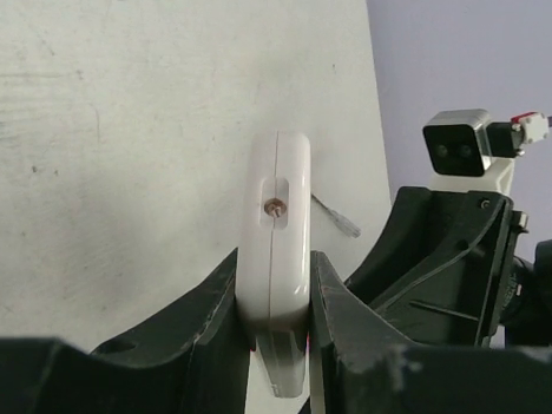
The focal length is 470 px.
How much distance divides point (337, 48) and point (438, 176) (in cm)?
30.7

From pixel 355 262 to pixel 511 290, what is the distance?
0.983ft

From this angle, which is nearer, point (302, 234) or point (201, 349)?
point (201, 349)

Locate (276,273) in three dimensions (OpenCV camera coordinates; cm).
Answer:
(0.0, 1.5, 10.3)

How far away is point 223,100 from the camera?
35.4cm

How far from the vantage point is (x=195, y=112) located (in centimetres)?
32.3

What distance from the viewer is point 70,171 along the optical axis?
0.767 ft

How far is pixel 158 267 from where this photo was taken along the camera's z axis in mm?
285

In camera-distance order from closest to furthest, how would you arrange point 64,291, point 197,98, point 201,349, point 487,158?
point 201,349
point 64,291
point 487,158
point 197,98

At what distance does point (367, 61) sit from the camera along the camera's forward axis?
0.690 metres

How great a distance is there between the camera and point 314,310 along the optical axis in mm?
95

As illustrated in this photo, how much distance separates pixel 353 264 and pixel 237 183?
0.904 ft

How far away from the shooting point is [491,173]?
0.989ft

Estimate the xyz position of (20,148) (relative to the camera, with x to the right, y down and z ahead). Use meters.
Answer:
(-0.115, -0.027, 0.212)

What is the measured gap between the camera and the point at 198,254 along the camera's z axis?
1.049 feet

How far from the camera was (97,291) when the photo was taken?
0.802 ft

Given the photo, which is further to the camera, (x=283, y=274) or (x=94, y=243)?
(x=94, y=243)

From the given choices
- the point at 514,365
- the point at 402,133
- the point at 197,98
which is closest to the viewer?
the point at 514,365

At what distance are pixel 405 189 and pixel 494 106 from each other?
1.494 feet

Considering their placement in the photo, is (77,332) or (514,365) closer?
(514,365)

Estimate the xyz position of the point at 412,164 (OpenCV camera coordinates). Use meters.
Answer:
(0.229, -0.071, 0.768)

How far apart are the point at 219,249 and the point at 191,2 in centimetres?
17.5

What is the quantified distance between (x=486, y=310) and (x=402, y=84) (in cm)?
54.0
